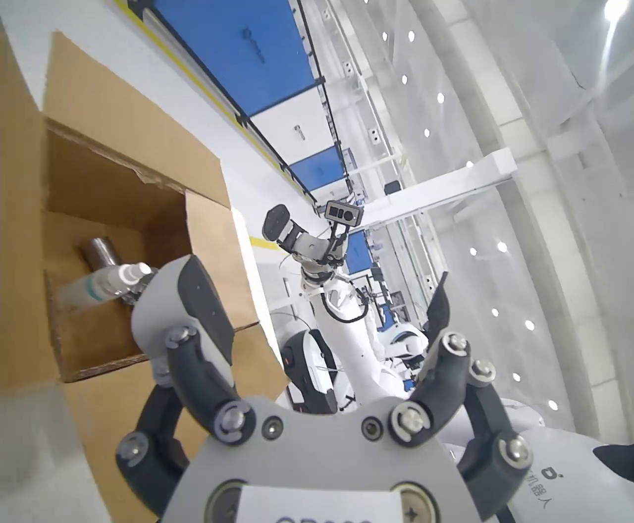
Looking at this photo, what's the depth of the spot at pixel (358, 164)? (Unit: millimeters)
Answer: 6195 mm.
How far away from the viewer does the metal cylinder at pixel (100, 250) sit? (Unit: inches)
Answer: 12.8 in.
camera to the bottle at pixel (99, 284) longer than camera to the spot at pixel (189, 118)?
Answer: No.
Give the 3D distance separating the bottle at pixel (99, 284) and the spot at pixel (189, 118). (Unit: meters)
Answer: 2.237 m.
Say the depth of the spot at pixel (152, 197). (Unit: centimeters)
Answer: 34.9 cm.
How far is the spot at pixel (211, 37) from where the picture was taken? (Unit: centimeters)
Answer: 194.4 cm.
